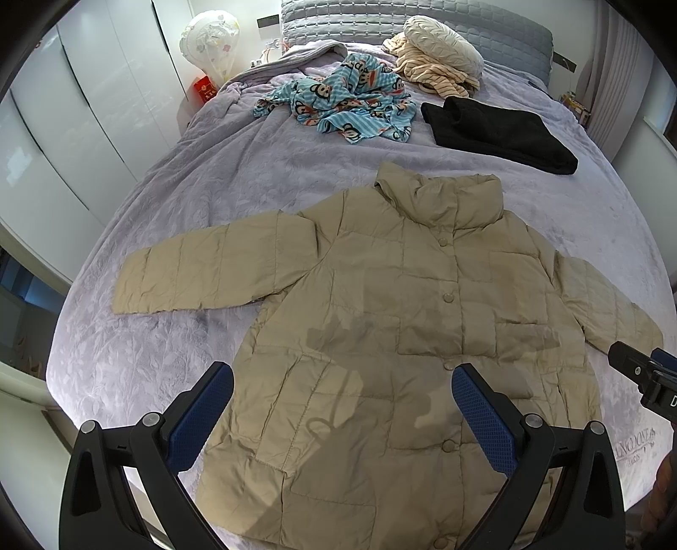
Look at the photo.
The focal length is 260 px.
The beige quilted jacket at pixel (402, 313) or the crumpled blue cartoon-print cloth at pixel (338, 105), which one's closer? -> the beige quilted jacket
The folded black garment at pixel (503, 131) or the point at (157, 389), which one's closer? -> the point at (157, 389)
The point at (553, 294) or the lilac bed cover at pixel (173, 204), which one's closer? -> the point at (553, 294)
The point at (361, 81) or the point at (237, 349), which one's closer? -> the point at (237, 349)
